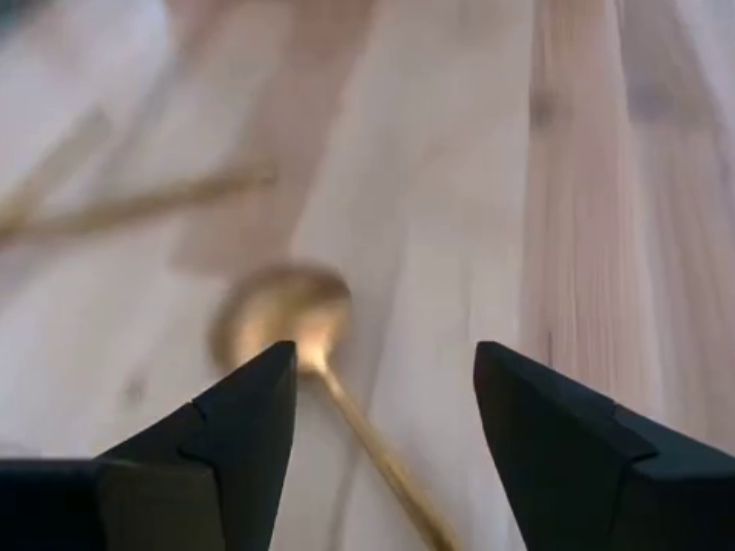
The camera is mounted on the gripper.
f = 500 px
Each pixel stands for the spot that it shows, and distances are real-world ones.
The vector from the point at (538,339) to the point at (529,481) has a length of 0.09 m.
The distance from the camera to the point at (650,23) is 0.28 m.
The picture puts the point at (538,339) at a depth of 0.17 m.
The point at (345,473) sits 0.15 m from the camera.
Checking the point at (179,63) against the point at (529,481), the one with less depth is the point at (529,481).
